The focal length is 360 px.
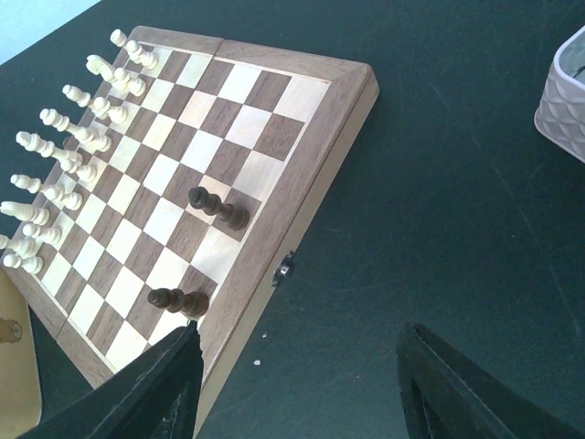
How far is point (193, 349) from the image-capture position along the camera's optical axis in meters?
0.089

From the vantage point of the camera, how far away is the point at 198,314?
0.231 m

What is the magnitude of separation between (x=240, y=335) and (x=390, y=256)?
0.108 m

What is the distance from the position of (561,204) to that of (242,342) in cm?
20.2

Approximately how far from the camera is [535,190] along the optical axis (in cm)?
19.2

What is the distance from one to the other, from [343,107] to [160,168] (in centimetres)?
15.7

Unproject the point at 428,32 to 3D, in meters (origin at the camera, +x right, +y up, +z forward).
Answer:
(0.098, 0.132, 0.249)

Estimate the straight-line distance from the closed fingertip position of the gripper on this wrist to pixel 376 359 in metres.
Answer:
0.126

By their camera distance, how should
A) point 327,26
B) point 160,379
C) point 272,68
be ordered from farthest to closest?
point 327,26 > point 272,68 > point 160,379

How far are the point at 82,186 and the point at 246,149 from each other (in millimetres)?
184

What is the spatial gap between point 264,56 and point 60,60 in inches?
15.12

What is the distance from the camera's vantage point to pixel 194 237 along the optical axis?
0.841 ft

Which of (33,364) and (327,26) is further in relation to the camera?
(33,364)

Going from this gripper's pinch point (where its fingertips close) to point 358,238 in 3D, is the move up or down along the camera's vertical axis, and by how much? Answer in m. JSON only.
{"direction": "up", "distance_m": 0.022}

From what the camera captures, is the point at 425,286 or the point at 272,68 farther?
the point at 272,68

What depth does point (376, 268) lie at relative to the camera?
0.218 m

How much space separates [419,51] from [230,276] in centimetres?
20.2

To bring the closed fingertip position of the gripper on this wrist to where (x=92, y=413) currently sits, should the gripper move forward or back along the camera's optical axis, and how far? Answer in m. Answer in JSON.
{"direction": "back", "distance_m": 0.042}

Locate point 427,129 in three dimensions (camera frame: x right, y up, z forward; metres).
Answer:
(0.089, 0.059, 0.229)

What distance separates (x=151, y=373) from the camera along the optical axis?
2.58 inches

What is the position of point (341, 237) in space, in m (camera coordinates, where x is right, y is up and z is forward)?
(0.034, -0.011, 0.233)

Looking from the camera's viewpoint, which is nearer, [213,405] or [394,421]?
[394,421]

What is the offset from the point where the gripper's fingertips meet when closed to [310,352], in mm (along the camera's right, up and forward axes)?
(11, -48, 125)

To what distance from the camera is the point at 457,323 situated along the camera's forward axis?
190 millimetres

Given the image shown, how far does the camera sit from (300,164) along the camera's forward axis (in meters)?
0.235

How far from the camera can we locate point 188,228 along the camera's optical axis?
0.856ft

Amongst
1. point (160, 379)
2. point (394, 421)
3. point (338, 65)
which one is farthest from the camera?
point (338, 65)
